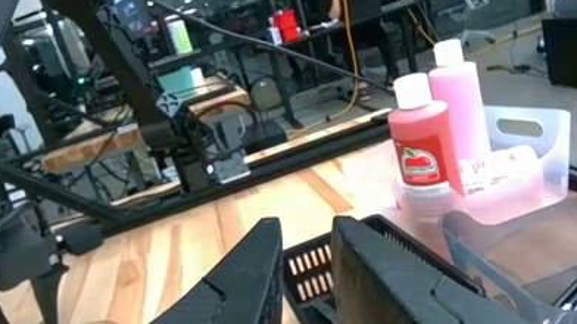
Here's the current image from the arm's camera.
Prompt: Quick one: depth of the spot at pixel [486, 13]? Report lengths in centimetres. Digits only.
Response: 460

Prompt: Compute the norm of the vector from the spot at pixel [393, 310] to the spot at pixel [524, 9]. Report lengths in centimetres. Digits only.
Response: 529

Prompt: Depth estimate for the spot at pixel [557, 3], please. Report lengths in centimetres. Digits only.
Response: 366

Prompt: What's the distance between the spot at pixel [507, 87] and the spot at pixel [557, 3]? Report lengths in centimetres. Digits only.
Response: 70

